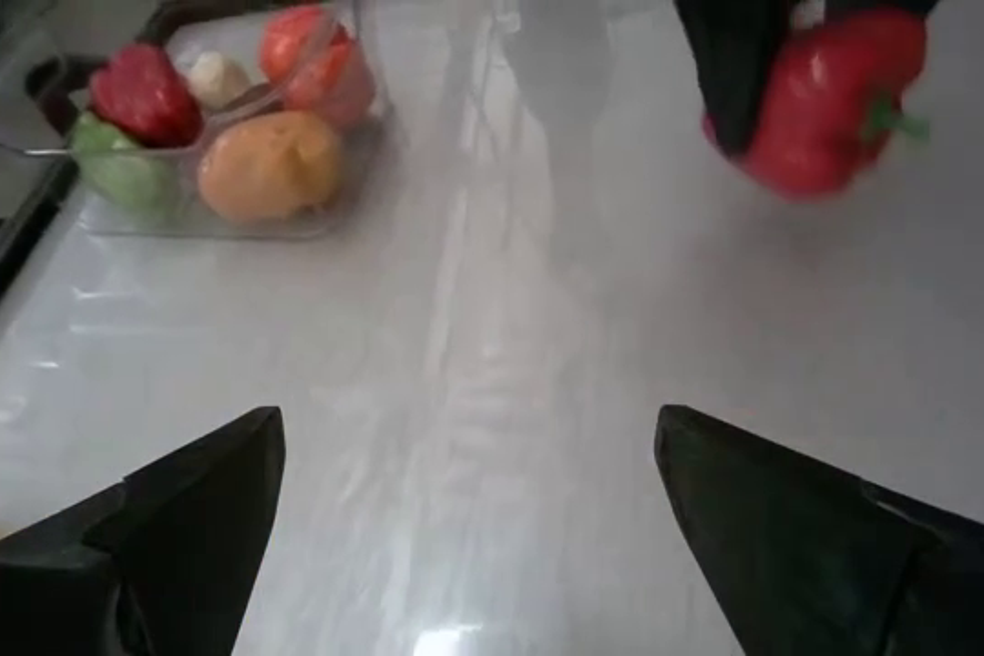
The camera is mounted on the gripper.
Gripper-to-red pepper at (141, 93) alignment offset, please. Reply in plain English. Correction is 0.202 metres left and 0.073 metres up.
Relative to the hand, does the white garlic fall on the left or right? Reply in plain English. Left, judging by the image.
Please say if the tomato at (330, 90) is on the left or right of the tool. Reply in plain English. Easy: left.
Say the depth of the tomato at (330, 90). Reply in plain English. Roughly 0.360 metres from the viewpoint.
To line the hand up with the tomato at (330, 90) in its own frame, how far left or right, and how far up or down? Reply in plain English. It's 0.064 metres left and 0.073 metres up.
